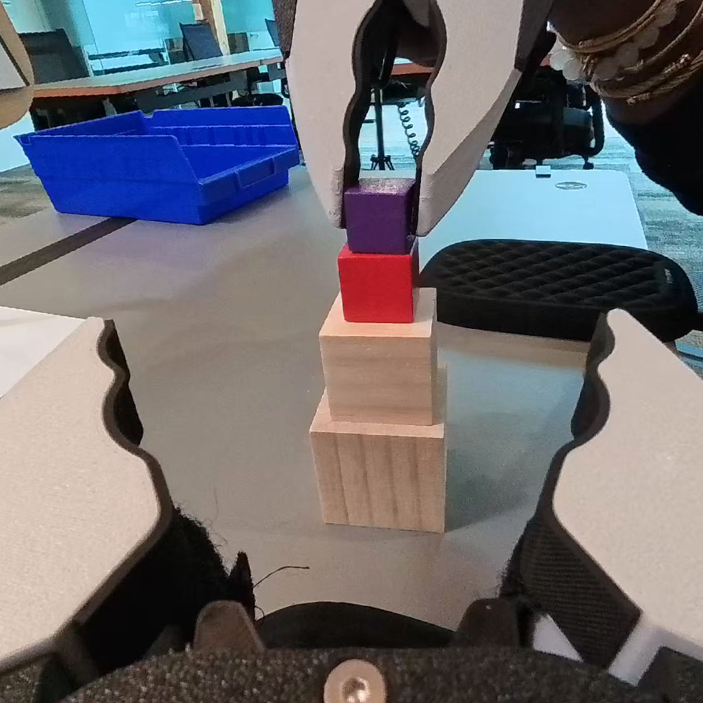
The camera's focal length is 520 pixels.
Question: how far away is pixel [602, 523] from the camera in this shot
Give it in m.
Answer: 0.070 meters

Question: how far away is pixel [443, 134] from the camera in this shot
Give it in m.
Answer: 0.154 meters

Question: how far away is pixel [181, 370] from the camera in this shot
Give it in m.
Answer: 0.336 meters

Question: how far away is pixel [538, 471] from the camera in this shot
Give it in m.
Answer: 0.237 meters

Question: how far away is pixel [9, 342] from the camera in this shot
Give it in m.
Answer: 0.383 meters

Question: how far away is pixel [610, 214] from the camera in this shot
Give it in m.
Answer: 0.512 meters

